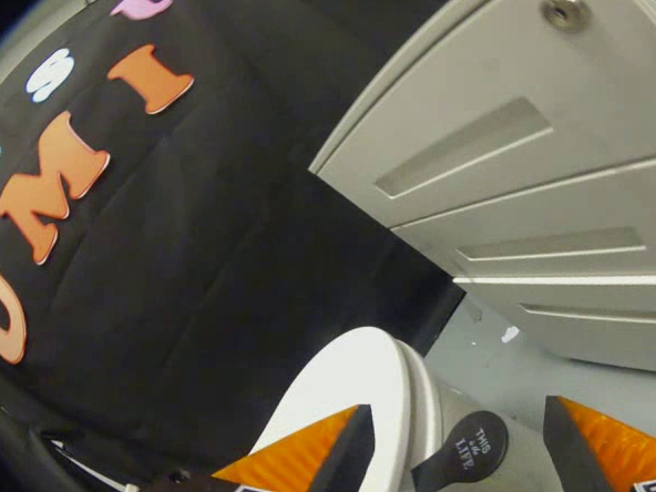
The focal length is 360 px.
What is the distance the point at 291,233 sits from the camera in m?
0.646

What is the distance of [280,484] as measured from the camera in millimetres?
90

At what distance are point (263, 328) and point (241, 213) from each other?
227 millimetres

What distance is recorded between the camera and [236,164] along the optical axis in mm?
633

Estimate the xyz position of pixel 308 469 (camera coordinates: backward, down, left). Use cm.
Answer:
(-10.0, 8.3, 1.4)

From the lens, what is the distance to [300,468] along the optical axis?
0.101 meters

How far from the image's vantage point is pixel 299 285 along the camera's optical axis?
640 millimetres

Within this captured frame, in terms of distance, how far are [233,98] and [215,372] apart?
22.33 inches

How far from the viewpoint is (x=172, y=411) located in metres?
0.566

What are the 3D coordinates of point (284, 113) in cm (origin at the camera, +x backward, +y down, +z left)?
(-65.8, -28.5, 10.2)

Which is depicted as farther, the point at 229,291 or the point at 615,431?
the point at 229,291

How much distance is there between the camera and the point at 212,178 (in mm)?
622

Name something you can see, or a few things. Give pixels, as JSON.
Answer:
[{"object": "raised toilet lid", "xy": [344, 375]}]

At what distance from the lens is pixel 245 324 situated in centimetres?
61.5

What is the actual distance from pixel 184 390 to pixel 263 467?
577 mm

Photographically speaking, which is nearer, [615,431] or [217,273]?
[615,431]

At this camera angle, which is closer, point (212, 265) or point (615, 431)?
point (615, 431)

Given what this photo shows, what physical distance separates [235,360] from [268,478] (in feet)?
1.807
